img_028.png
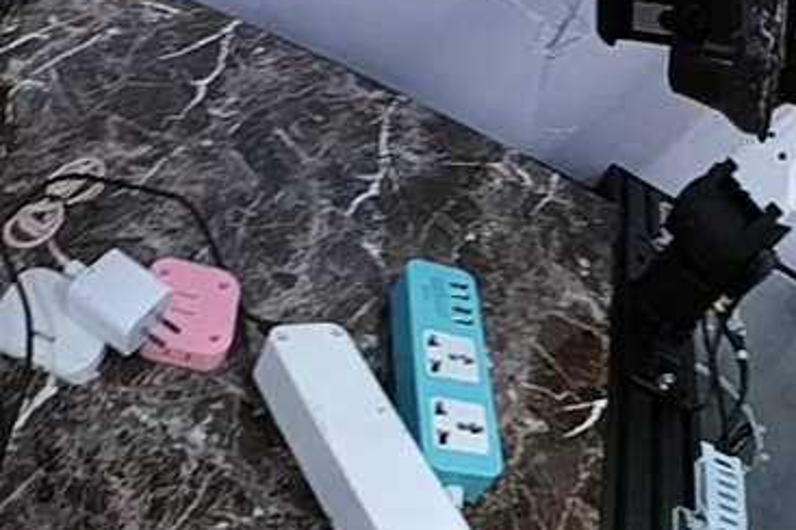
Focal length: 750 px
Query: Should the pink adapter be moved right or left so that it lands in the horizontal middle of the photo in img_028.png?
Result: right
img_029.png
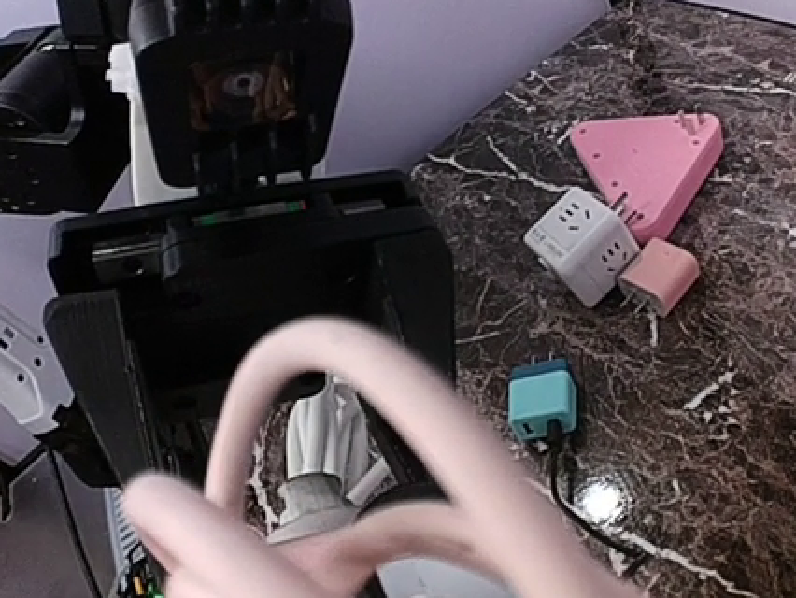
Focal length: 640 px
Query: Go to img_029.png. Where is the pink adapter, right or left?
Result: right
